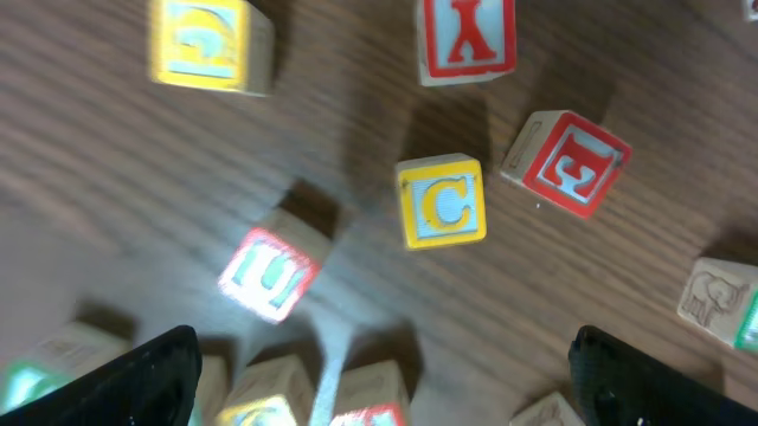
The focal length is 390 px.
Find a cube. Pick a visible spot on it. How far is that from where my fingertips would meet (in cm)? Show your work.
Where the fingertips would meet: pixel (378, 349), depth ≈ 9.5 cm
Cube: pixel (566, 159), depth ≈ 13.6 cm
Ahead = object depth - fingertip depth = 13.6 - 9.5 = 4.1 cm
Right of the fingertips ≈ 6.6 cm
Down from the fingertips ≈ -5.3 cm
Straight-line distance = √(ahead² + right² + down²) = √(4.1² + 6.6² + (-5.3)²) = 9.4 cm
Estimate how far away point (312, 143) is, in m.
0.166
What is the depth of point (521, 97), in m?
0.161
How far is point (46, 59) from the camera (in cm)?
16.0
